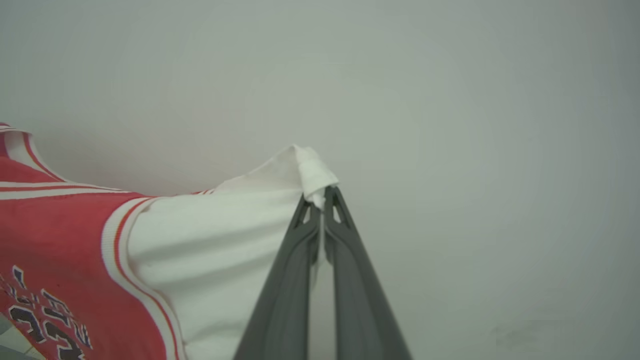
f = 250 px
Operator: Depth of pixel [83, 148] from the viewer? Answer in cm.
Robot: 30.7 centimetres
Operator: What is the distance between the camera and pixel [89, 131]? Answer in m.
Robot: 0.300 metres
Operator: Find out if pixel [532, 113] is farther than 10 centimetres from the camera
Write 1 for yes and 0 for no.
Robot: 1
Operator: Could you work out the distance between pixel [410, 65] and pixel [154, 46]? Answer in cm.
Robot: 29.3 centimetres
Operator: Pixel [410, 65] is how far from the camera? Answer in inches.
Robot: 10.5 inches
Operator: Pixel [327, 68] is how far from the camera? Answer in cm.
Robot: 27.1 centimetres
